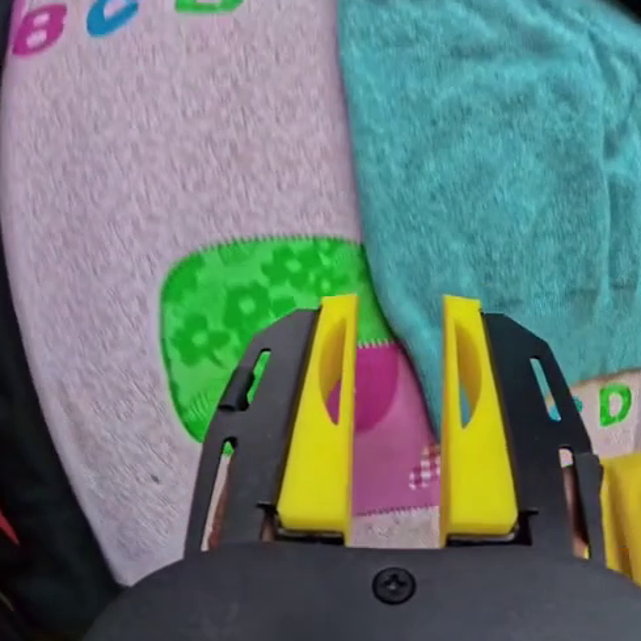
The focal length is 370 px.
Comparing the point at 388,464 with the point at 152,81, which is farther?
the point at 388,464

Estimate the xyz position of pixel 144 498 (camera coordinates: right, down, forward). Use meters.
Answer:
(-0.103, 0.100, 0.187)

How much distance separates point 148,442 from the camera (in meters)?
0.182

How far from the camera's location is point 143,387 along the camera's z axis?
17.7 cm

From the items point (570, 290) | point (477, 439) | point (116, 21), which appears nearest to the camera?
point (477, 439)

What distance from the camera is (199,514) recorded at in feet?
0.226

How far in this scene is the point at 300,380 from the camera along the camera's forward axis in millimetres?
92

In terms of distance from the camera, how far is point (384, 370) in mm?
212

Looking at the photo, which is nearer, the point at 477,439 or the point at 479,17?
the point at 477,439

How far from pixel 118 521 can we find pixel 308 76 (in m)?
0.286

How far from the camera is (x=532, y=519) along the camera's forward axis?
0.056 m

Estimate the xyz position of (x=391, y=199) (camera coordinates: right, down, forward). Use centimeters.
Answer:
(3.8, -6.6, 19.2)

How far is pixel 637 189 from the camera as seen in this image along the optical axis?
21.3cm

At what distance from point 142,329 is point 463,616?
0.574 feet

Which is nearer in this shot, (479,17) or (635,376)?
(479,17)

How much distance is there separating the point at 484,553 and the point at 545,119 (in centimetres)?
26.0

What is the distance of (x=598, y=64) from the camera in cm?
19.6

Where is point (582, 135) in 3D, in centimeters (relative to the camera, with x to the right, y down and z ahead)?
(18.0, -13.1, 19.5)

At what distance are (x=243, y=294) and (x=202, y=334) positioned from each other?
2.9 centimetres

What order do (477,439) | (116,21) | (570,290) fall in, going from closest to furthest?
1. (477,439)
2. (116,21)
3. (570,290)

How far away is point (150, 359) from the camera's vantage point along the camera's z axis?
176 mm

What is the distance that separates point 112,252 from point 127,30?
0.404 ft

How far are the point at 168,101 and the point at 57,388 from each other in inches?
6.65
